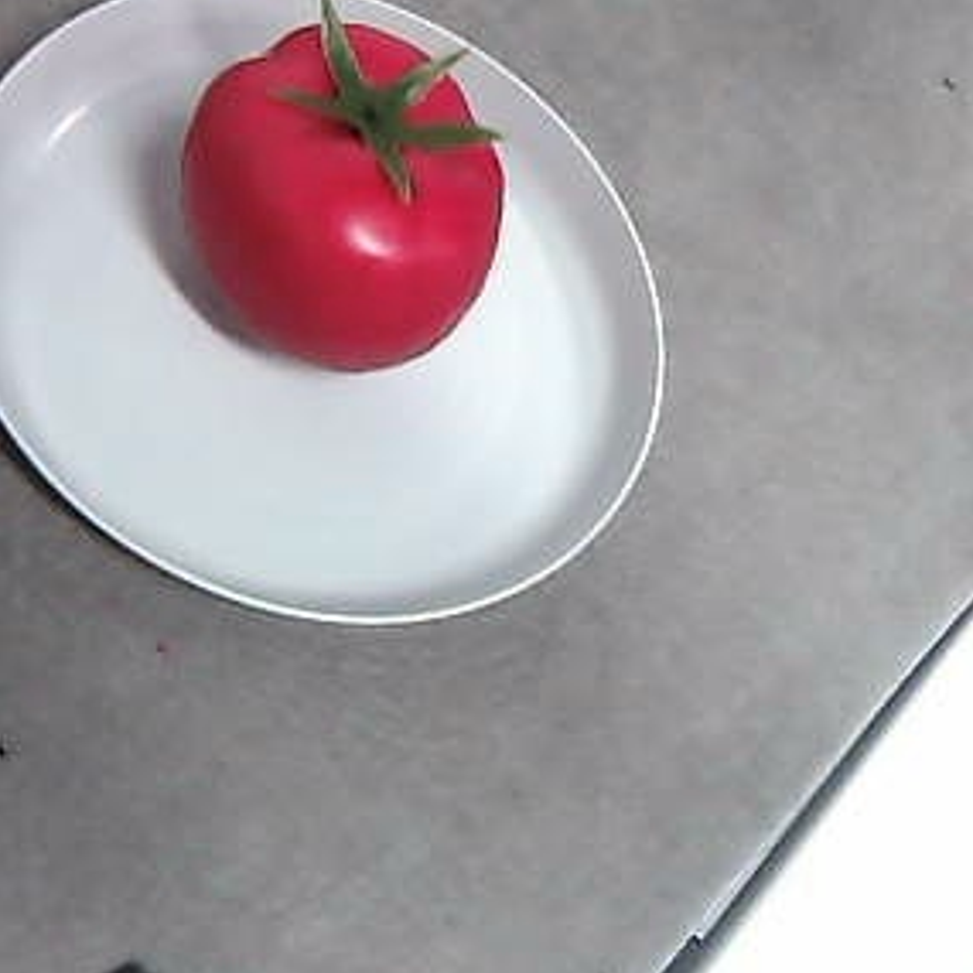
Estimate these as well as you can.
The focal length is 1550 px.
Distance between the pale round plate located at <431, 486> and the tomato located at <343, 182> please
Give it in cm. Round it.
Approximately 9 cm

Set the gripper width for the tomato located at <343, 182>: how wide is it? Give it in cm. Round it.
Approximately 8 cm

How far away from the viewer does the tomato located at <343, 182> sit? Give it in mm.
Approximately 363 mm

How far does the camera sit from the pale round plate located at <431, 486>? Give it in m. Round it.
Approximately 0.42 m

